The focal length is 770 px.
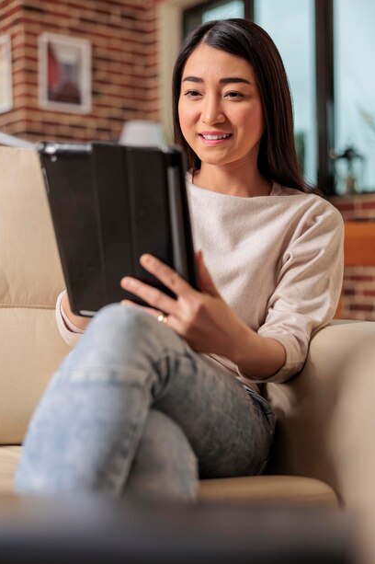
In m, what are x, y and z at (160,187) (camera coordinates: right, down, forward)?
(-0.04, -0.12, 1.01)

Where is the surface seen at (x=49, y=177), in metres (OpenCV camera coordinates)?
(-0.20, -0.15, 1.11)

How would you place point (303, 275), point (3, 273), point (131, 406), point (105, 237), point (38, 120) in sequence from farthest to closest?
point (38, 120), point (3, 273), point (303, 275), point (105, 237), point (131, 406)

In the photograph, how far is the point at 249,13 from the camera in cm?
470

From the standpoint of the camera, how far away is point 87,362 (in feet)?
2.82

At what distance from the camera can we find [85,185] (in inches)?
42.0

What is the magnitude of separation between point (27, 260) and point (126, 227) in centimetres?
61

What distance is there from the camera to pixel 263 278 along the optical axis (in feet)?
4.43

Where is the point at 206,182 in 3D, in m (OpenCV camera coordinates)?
(0.04, -0.19, 1.49)

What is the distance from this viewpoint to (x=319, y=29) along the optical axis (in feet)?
14.1

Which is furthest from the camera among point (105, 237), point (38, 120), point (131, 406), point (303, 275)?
point (38, 120)

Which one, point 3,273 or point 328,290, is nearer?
point 328,290

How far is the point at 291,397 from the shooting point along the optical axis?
126 cm

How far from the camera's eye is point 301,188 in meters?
1.46

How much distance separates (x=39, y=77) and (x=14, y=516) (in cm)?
473

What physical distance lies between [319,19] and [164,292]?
3.63 meters

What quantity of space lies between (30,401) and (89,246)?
540mm

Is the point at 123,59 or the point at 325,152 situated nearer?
the point at 325,152

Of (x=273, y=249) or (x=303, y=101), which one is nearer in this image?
(x=273, y=249)

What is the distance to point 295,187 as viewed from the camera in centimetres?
147

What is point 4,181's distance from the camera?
1.63m

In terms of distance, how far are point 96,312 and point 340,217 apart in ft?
1.58

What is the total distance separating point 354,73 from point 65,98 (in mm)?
1837
